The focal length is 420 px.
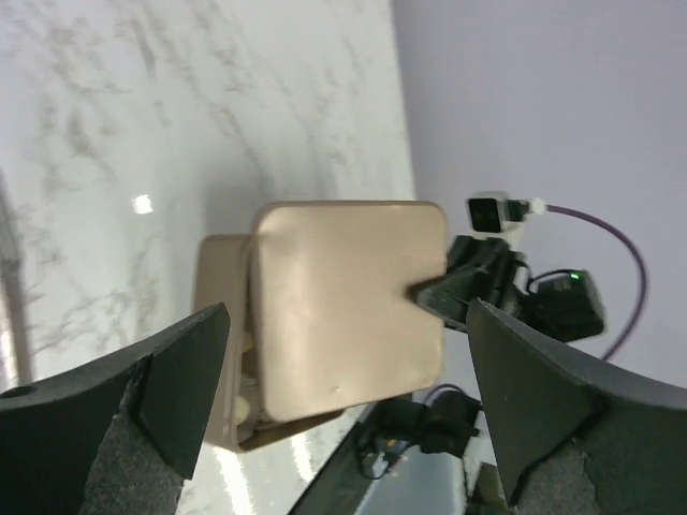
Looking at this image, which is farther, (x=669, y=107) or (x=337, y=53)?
(x=669, y=107)

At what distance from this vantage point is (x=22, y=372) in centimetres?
25.6

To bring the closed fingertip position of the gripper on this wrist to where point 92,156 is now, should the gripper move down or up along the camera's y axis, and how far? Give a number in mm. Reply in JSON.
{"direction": "up", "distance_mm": 91}

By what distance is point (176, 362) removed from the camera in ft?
0.346

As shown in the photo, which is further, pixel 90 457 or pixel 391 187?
pixel 391 187

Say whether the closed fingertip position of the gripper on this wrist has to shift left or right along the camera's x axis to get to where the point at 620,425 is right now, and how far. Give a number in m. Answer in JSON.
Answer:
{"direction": "right", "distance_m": 0.044}

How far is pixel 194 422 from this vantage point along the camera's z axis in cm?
11.7

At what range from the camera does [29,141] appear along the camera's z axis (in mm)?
258

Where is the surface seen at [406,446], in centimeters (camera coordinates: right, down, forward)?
(9.9, 32.8, 73.1)

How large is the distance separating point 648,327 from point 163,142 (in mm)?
818

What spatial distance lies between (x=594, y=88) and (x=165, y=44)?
2.089 feet

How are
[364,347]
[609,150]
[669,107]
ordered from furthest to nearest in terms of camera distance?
[609,150]
[669,107]
[364,347]

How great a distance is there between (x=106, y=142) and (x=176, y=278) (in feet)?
0.382

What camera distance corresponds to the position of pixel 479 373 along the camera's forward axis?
0.135 metres

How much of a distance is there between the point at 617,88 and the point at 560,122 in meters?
0.090

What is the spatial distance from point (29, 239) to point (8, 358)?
7.3 cm

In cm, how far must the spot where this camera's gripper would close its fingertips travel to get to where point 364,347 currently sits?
22.3

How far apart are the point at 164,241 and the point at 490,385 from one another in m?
0.293

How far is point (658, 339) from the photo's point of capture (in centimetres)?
73.6

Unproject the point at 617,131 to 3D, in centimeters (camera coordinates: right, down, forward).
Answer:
(43.0, -20.5, 66.7)

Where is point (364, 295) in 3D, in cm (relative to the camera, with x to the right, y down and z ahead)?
(1.3, 3.1, 35.8)

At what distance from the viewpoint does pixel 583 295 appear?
1.434 ft

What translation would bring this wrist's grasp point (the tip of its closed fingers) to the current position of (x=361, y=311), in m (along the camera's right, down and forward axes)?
(0.012, 0.026, 0.209)

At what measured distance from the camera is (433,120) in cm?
79.6

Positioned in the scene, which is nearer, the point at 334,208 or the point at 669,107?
the point at 334,208

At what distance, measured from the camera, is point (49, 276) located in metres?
0.268

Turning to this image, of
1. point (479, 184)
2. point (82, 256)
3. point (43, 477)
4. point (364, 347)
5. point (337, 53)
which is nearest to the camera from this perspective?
point (43, 477)
